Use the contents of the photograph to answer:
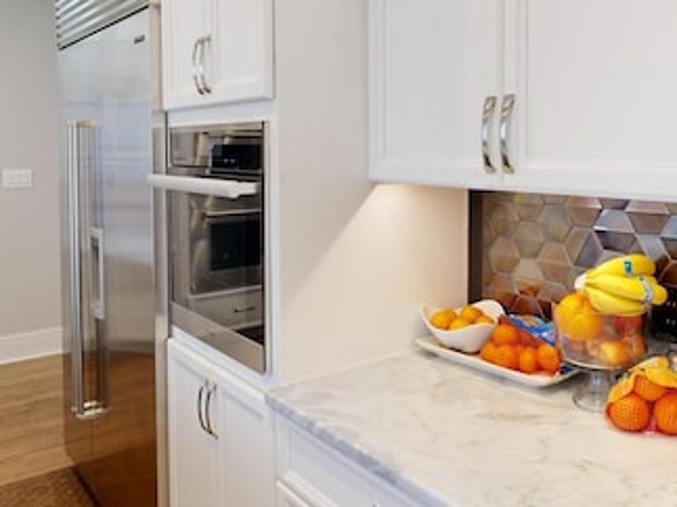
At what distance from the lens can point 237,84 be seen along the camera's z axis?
157cm

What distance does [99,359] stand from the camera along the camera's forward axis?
2490mm

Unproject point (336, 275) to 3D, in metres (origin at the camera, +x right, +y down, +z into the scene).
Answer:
(0.00, 0.05, 1.61)

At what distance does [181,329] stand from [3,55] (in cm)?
322

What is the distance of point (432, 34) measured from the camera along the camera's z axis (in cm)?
136

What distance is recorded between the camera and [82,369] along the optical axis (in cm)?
263

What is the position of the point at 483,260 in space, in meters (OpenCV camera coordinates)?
(0.40, 0.02, 1.82)

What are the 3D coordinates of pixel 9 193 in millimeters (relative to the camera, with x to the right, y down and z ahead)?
(-2058, -407, 4522)

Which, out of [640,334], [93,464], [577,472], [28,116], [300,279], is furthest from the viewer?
[28,116]

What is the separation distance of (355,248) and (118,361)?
3.57 ft

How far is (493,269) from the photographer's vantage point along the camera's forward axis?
5.90ft

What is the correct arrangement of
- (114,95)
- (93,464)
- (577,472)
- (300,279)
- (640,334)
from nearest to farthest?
(577,472) < (640,334) < (300,279) < (114,95) < (93,464)

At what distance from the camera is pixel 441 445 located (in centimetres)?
123

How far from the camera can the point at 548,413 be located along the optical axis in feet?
4.37

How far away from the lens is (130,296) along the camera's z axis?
2207mm

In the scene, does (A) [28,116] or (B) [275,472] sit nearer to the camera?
(B) [275,472]

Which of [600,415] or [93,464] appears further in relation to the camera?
[93,464]

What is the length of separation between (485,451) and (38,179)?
4.13m

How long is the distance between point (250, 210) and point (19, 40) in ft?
11.7

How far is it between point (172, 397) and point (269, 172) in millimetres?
884

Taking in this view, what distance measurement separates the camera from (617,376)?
142cm

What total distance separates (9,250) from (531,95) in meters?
4.17

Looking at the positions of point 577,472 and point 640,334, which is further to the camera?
point 640,334
